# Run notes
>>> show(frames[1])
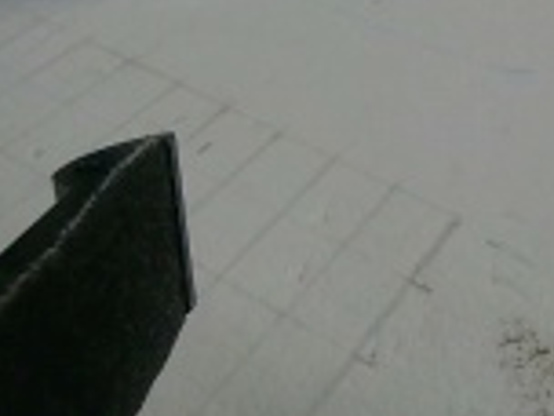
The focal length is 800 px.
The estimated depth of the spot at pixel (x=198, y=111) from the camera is 23.7 cm.
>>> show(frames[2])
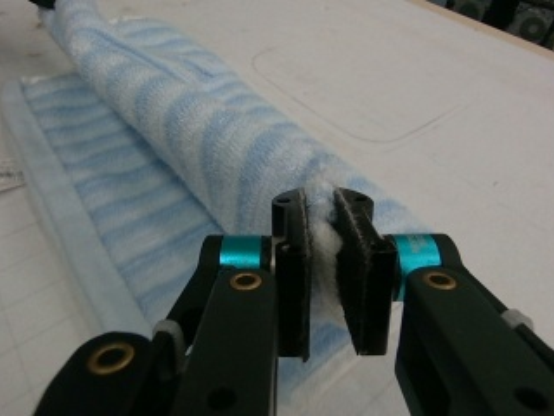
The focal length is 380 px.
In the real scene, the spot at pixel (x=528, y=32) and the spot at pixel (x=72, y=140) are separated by 175.1 cm, point to point.
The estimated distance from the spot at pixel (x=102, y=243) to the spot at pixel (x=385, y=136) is 17.6 cm.
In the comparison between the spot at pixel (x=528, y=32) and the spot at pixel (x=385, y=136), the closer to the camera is the spot at pixel (x=385, y=136).
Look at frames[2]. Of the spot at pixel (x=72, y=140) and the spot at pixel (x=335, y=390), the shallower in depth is the spot at pixel (x=335, y=390).
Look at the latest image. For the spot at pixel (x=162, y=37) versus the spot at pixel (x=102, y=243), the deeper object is the spot at pixel (x=162, y=37).
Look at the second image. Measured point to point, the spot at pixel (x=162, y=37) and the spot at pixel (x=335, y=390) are 27.7 cm apart.
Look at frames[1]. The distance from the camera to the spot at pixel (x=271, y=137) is 22.8 cm.
